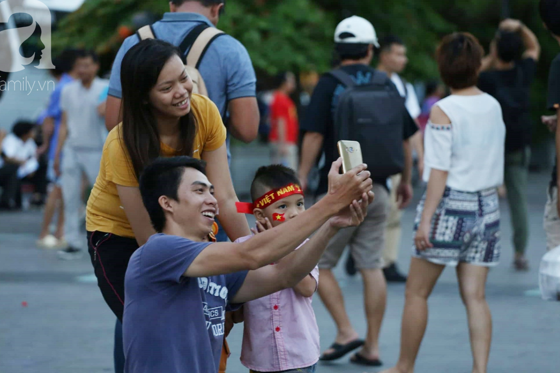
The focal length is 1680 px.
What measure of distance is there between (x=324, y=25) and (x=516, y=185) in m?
14.8

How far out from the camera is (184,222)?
580 centimetres

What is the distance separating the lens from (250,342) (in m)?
6.74

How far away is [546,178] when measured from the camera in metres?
44.6

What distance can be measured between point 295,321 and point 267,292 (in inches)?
19.6

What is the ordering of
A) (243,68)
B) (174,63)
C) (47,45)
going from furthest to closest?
(47,45) > (243,68) > (174,63)

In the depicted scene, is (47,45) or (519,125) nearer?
(519,125)

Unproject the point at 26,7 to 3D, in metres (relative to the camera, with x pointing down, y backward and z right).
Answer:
(-3.23, -30.31, -4.57)

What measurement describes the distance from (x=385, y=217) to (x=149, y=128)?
4.45 metres

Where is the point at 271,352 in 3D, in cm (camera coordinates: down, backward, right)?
(66, -664, -4)

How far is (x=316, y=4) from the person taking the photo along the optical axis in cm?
3219

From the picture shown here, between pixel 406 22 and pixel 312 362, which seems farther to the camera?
pixel 406 22

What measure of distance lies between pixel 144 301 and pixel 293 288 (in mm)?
1174

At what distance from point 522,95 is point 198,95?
8993 millimetres

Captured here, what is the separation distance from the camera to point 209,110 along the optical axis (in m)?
6.68

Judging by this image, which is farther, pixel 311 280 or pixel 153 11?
pixel 153 11

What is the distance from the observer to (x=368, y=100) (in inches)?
395

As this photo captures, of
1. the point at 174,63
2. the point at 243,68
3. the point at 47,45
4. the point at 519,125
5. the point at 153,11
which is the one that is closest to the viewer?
the point at 174,63

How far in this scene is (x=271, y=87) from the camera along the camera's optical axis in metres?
39.3

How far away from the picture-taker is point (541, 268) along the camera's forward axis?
8.63 meters

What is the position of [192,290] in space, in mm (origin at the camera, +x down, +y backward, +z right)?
(360, -5800, -302)

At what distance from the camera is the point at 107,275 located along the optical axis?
683cm

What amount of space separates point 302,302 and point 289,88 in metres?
25.3
